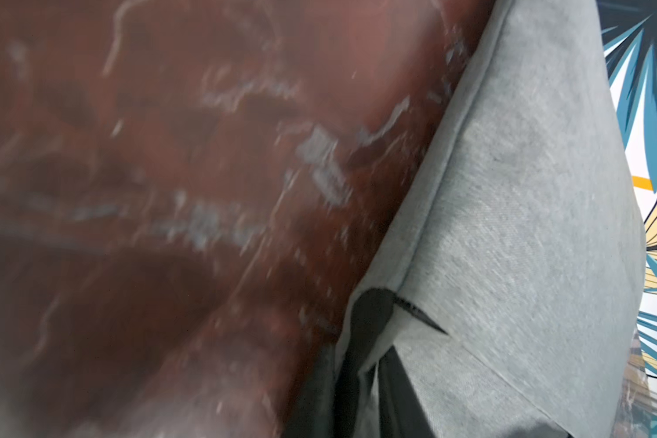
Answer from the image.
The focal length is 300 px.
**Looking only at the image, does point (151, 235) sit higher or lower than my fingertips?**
higher

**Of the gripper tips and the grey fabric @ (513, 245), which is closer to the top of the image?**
the grey fabric @ (513, 245)

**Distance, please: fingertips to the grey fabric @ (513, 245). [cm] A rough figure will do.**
9

